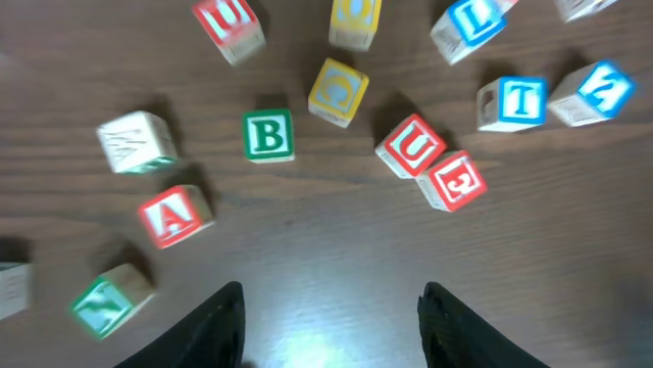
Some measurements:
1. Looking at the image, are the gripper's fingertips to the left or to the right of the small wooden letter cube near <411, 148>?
left
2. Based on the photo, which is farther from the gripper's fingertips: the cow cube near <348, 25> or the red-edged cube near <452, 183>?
the cow cube
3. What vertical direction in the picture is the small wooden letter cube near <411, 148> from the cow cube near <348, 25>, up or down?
down
